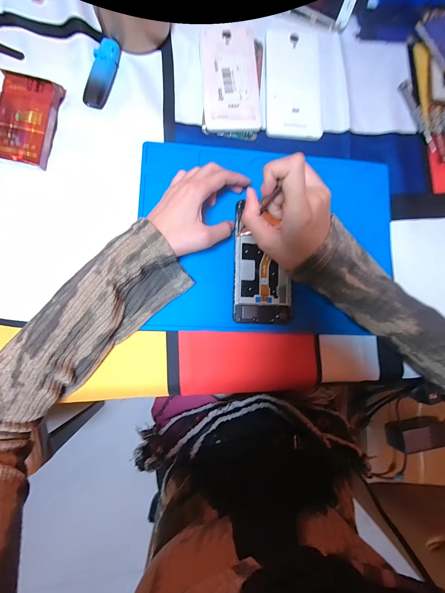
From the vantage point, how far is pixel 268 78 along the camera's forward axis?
1.080ft

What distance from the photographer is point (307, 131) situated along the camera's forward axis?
0.32m

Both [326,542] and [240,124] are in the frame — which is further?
[240,124]

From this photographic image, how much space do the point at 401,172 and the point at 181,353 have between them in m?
0.38

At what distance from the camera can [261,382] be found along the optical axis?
0.985ft

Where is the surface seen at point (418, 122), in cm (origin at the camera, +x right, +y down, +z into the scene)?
(27.4, -24.2, 34.5)

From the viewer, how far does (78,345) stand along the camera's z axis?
0.803ft

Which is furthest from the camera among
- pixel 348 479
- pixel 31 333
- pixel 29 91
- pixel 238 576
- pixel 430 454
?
pixel 430 454

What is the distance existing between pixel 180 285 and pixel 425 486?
761 mm

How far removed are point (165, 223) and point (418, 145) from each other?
0.37 metres

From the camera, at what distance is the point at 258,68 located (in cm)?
33.0

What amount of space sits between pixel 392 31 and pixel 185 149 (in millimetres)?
358

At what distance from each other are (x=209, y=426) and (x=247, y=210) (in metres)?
0.33

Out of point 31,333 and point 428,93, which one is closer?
point 31,333

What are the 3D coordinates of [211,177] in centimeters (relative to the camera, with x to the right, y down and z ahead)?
(-1.2, -12.4, 25.7)

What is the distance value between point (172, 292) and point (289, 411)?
0.27 metres

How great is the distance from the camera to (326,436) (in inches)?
15.94

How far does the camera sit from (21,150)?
0.27 m

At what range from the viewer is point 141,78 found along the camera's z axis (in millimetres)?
311

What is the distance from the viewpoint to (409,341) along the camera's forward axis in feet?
0.86

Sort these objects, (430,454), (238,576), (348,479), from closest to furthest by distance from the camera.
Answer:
1. (238,576)
2. (348,479)
3. (430,454)

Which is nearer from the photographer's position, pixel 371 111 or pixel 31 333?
pixel 31 333

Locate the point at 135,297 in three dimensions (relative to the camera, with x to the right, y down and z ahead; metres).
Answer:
(-0.095, 0.001, 0.269)
